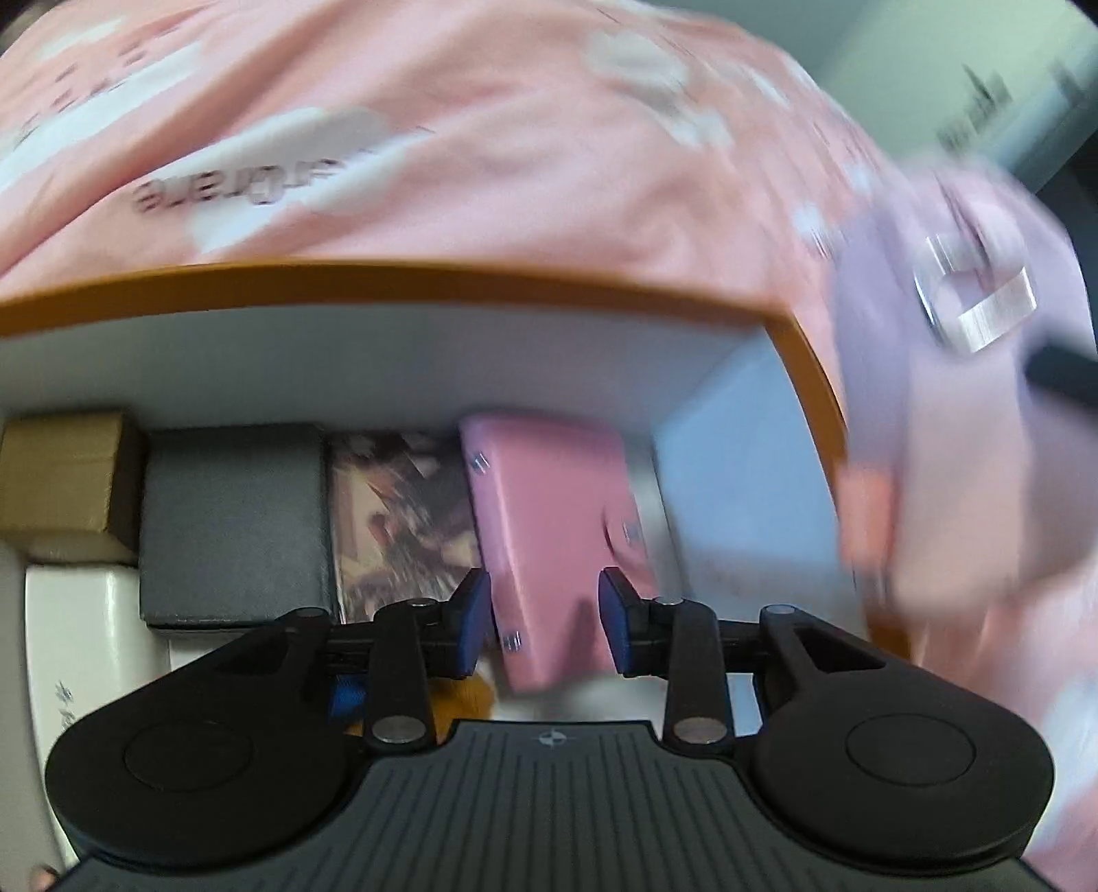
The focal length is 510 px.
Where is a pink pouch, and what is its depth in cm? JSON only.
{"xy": [554, 509], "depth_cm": 20.7}
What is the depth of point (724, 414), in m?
0.20
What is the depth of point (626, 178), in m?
0.28
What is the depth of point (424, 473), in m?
0.19
